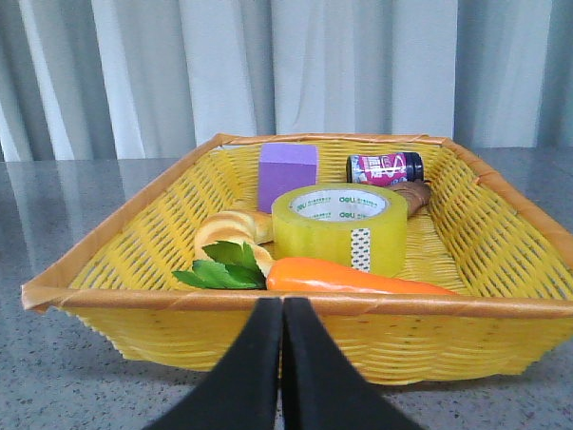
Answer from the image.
Could you work out the 3D offset from the gripper's fingertips to the tape? Three numbers please, in millimeters, along the camera axes: x right, y down, z forward. 43, -27, 223
